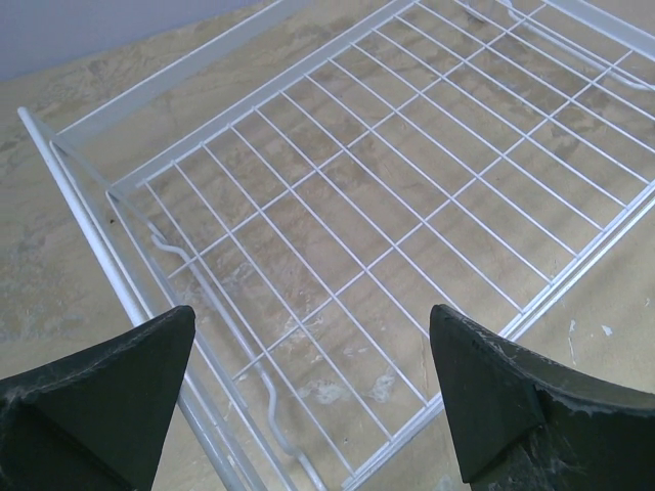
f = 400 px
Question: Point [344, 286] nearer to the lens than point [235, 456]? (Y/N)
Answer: N.

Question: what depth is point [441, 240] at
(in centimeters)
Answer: I'd estimate 30.8 centimeters.

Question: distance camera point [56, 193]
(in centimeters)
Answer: Around 36.9 centimeters.

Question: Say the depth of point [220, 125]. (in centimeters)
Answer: It's 32.2 centimeters away.

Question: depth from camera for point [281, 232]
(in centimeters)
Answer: The depth is 32.4 centimeters.

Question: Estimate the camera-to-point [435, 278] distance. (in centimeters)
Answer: That's 29.6 centimeters.

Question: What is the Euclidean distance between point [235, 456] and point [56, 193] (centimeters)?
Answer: Roughly 33.3 centimeters in a straight line.

